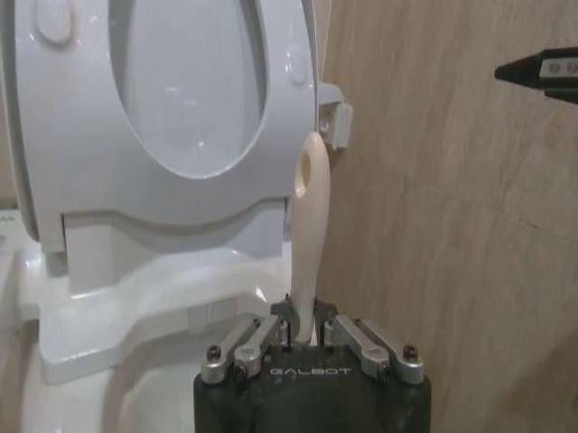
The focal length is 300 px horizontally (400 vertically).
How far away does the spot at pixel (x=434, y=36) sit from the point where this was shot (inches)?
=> 24.7
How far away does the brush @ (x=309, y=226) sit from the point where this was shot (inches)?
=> 7.2
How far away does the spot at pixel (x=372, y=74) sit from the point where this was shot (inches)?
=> 30.6
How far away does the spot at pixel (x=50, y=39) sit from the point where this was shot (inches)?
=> 12.0
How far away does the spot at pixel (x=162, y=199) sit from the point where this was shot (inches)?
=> 15.7
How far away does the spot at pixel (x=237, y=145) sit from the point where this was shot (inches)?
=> 19.7
